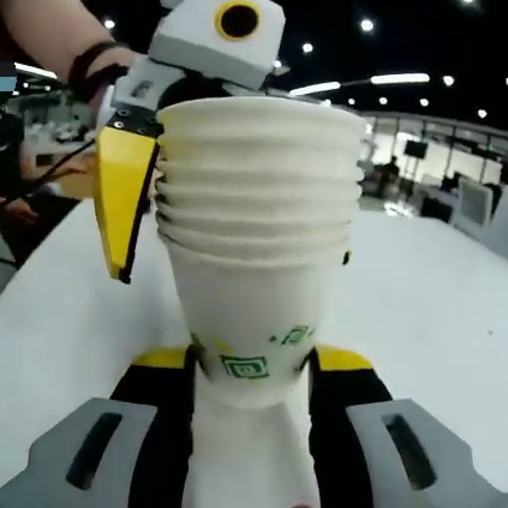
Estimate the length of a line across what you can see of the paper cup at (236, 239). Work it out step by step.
Actual size: about 5.6 cm
Edges: (164, 235), (344, 245)
Size in pixels = sqrt((344 - 164)^2 + (245 - 235)^2) = 180 px
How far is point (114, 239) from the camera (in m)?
0.080
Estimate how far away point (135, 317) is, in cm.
20.8
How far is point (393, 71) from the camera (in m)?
3.462
